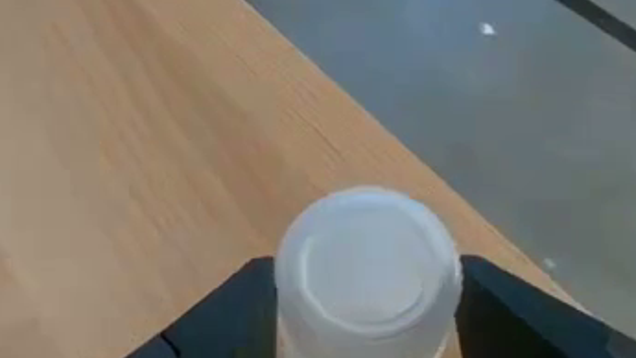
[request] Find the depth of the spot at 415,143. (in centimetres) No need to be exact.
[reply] The depth is 146 centimetres.
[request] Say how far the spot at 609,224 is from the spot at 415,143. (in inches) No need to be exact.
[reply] 19 inches or so.
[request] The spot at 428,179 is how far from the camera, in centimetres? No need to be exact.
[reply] Estimated at 19 centimetres.
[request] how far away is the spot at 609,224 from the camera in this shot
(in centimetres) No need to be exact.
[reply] Roughly 132 centimetres from the viewpoint.
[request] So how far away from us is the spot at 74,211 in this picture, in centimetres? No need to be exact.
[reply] 18 centimetres from the camera.
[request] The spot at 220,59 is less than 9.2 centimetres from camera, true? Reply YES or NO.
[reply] NO.
